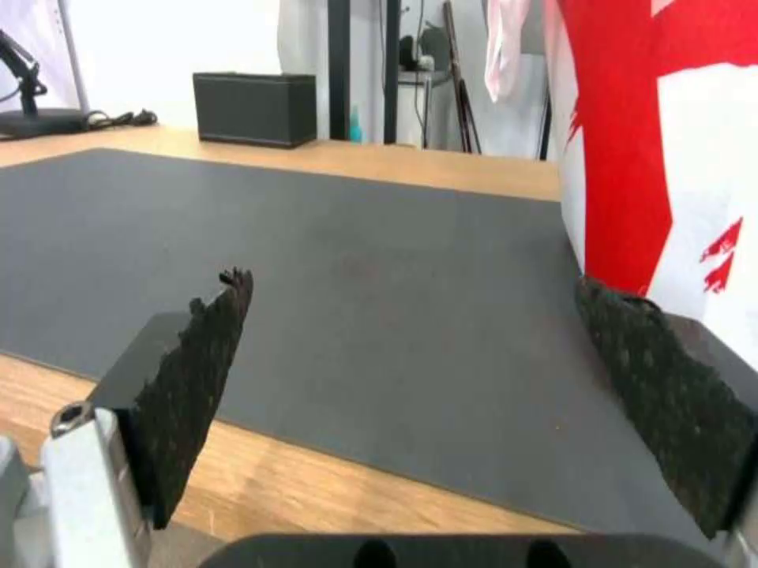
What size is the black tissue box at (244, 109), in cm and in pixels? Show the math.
Real size ~ 23.1 cm
Opposite edges: (195, 108), (315, 112)
Size in pixels = sqrt((315 - 195)**2 + (112 - 108)**2) = 120 px
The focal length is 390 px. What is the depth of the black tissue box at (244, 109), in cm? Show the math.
Depth = focal length * real size / size in pixels = 390 * 23.1 / 120 = 75.1 cm
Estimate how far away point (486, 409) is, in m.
0.233
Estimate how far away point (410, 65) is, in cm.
191.3
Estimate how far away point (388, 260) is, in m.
0.383
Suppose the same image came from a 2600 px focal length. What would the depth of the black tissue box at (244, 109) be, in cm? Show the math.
Depth = focal length * real size / size in pixels = 2600 * 23.1 / 120 = 500.5 cm
